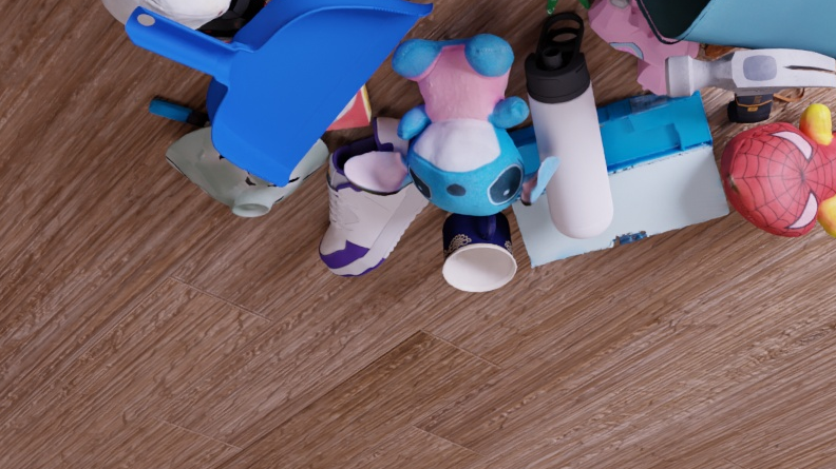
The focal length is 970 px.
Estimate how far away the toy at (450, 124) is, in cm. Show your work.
Edge pixels: (344, 164), (558, 164)
True size ≈ 21.6 cm
Apparent size = 558 - 344 = 214 px
Depth = focal length × true size / apparent size = 970 × 21.6 / 214 = 97.9 cm
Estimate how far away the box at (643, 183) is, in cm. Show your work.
Edge pixels: (513, 209), (715, 156)
True size ≈ 23.9 cm
Apparent size = √((715 - 513)² + (209 - 156)²) = 209 px
Depth = focal length × true size / apparent size = 970 × 23.9 / 209 = 110.9 cm
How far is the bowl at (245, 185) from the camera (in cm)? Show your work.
Edge pixels: (167, 149), (321, 166)
True size ≈ 16.8 cm
Apparent size = √((321 - 167)² + (166 - 149)²) = 155 px
Depth = focal length × true size / apparent size = 970 × 16.8 / 155 = 105.1 cm
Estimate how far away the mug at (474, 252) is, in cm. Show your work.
Edge pixels: (479, 216), (479, 292)
True size ≈ 9.0 cm
Apparent size = 292 - 216 = 76 px
Depth = focal length × true size / apparent size = 970 × 9.0 / 76 = 114.9 cm
